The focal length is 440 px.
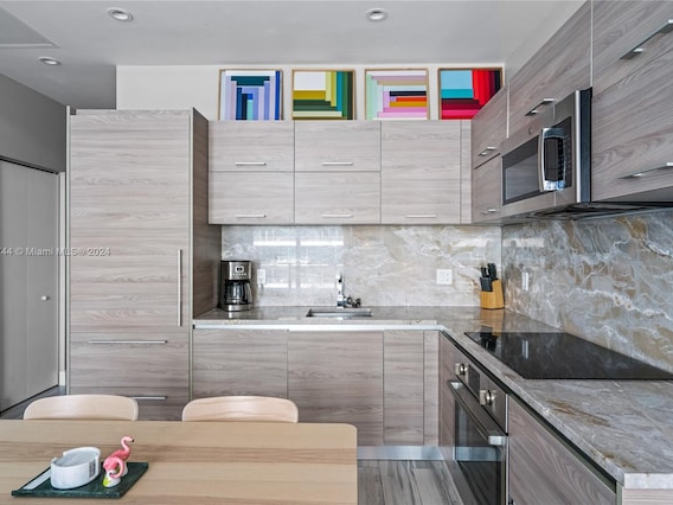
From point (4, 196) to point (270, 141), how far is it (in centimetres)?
239

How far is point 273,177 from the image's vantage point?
294 cm

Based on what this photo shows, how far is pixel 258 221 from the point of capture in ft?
9.64

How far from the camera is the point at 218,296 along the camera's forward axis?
3196 mm

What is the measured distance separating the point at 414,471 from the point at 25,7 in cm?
346

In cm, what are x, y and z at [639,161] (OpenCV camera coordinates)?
(85, -25, 123)

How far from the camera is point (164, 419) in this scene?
2651mm

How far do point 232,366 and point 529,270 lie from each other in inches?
75.9

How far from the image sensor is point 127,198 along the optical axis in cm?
268

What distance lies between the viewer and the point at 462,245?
3.24m

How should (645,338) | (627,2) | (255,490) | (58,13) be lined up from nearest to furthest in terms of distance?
(255,490) → (627,2) → (645,338) → (58,13)

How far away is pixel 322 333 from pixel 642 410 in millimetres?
1755

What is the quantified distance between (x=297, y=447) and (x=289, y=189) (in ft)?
6.40

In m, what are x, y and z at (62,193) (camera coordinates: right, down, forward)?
(-2.68, -0.57, 4.28)

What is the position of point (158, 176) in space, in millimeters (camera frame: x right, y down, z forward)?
(-1090, -467, 2677)

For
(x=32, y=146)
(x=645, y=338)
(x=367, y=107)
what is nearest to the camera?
(x=645, y=338)

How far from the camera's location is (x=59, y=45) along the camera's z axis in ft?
9.49

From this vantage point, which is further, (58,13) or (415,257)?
(415,257)

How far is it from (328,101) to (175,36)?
106 cm

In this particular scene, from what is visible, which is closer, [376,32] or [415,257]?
[376,32]

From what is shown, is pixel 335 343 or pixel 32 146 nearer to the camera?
pixel 335 343

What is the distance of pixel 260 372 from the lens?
267 centimetres

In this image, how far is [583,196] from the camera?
4.86 feet
